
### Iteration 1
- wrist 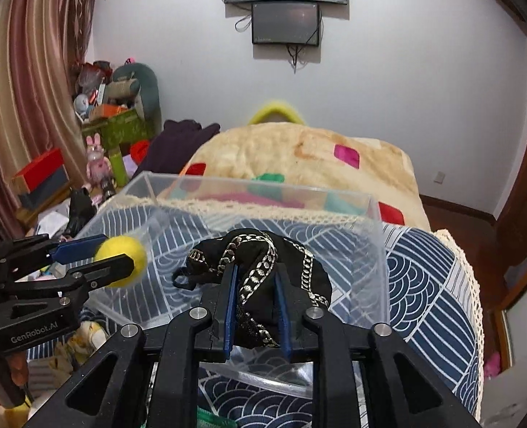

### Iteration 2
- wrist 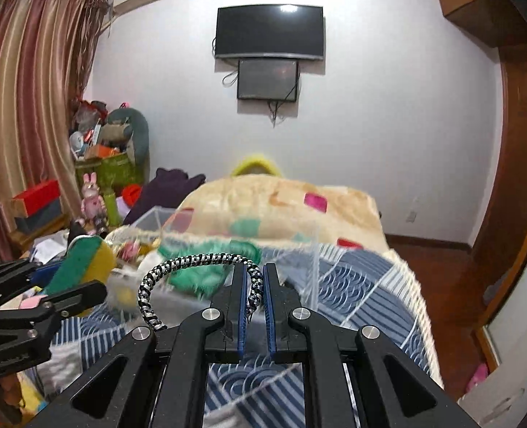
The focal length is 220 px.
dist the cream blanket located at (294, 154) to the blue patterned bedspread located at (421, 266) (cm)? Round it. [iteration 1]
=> 49 centimetres
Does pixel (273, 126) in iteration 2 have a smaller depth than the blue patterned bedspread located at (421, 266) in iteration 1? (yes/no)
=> no
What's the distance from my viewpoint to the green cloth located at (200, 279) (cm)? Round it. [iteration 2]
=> 18 centimetres
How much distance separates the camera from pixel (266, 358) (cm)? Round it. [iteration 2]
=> 19 centimetres
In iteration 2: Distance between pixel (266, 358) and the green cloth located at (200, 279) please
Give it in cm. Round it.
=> 10 centimetres
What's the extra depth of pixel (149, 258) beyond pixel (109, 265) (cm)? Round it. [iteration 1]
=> 11 centimetres
